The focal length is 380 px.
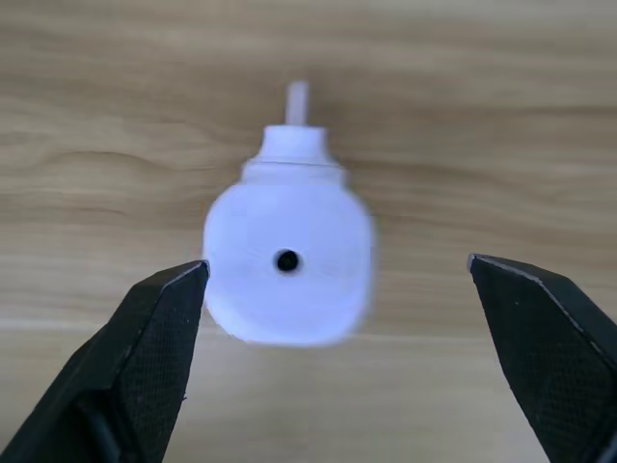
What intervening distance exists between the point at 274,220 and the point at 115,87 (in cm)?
8.3

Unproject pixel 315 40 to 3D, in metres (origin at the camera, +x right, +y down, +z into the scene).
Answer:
(0.003, -0.069, 0.135)

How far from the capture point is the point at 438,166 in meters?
0.14

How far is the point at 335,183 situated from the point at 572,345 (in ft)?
0.23

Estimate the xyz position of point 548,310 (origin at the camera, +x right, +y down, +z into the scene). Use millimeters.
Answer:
(46, 15, 70)

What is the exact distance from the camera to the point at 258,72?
0.14 m

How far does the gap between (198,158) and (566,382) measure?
0.416 ft

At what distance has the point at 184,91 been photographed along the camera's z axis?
0.14 metres

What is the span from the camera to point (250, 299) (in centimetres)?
10.9

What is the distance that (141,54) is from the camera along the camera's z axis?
135mm

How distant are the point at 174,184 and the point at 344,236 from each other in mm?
72

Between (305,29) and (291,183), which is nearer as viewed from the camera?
(291,183)

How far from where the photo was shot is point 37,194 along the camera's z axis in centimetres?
14.1

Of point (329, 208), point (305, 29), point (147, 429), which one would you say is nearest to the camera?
point (147, 429)

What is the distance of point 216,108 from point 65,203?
0.07 m

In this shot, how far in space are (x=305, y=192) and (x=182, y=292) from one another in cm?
4.5

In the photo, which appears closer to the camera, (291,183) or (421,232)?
(291,183)

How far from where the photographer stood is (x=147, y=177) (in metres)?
0.14

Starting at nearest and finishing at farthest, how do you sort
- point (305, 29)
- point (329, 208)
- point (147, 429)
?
1. point (147, 429)
2. point (329, 208)
3. point (305, 29)

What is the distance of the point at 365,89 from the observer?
0.450 ft

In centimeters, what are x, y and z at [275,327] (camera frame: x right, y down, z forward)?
(-0.9, 2.8, 10.9)

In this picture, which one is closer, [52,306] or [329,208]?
[329,208]

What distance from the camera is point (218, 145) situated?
0.459ft
